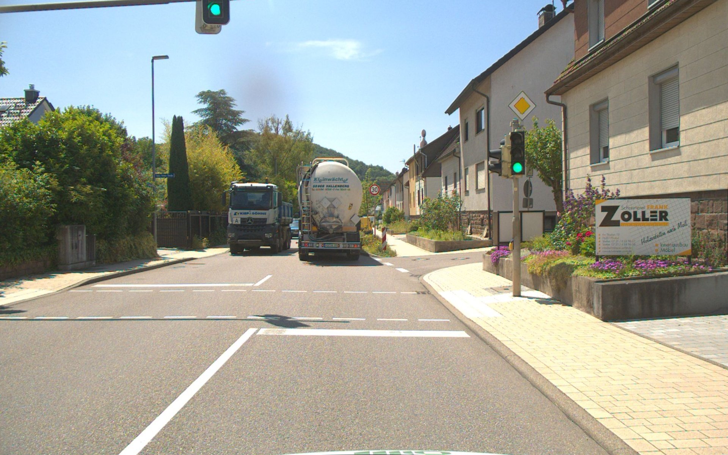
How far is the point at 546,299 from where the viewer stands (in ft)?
37.6

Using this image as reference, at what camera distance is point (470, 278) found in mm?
15961

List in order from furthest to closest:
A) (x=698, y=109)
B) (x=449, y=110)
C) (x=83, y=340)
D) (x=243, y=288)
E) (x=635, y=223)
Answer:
(x=449, y=110)
(x=243, y=288)
(x=698, y=109)
(x=635, y=223)
(x=83, y=340)

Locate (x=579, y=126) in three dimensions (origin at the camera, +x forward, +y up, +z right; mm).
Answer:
(17043, 2587, 5827)

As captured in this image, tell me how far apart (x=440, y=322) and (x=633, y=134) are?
7.15 meters

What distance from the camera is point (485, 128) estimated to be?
2951 centimetres

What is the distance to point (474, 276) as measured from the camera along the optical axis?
646 inches

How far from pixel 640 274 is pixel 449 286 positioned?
5590mm

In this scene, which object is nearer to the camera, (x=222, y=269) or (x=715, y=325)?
(x=715, y=325)

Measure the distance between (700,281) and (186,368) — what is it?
765cm

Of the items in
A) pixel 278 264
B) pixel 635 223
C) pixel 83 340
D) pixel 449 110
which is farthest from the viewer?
pixel 449 110

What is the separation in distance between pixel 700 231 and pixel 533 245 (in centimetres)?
605

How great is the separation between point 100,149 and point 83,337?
521 inches

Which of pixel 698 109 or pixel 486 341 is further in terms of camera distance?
pixel 698 109

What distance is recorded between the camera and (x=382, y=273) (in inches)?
749

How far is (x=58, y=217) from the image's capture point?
59.3 feet

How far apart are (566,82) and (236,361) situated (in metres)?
13.4

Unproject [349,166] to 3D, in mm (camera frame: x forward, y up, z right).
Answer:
(23563, 2111, -805)

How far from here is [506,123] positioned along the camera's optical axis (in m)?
28.2

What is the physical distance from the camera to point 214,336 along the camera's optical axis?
831cm

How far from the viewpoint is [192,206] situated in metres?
34.3

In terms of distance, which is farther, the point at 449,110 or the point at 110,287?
the point at 449,110

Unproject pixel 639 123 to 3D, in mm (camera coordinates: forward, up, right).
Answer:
(13462, 2113, 5930)
